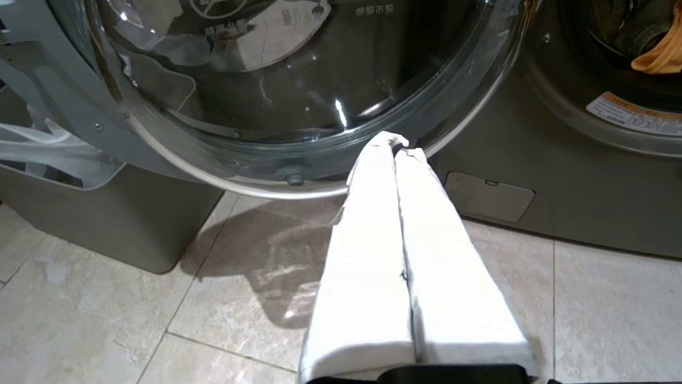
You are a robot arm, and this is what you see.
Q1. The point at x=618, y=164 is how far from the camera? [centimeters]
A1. 68.1

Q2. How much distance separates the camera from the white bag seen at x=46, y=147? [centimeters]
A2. 67.1

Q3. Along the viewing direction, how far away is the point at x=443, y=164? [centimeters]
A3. 79.5

